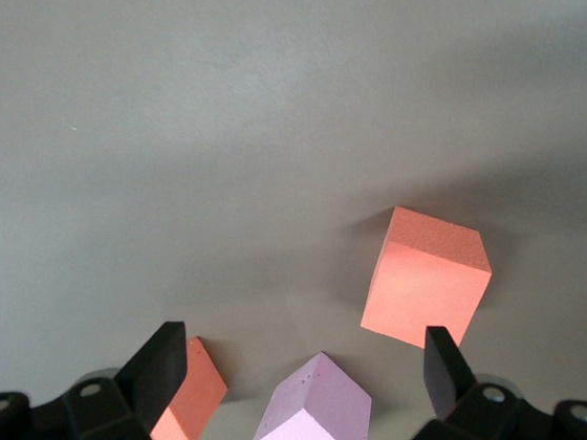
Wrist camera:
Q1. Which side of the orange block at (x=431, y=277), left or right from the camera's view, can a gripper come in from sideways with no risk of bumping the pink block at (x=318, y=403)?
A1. right

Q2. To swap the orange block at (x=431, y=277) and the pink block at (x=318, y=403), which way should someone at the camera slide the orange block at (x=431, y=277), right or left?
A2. left

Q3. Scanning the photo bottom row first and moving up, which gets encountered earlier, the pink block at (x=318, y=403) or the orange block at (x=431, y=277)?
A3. the pink block

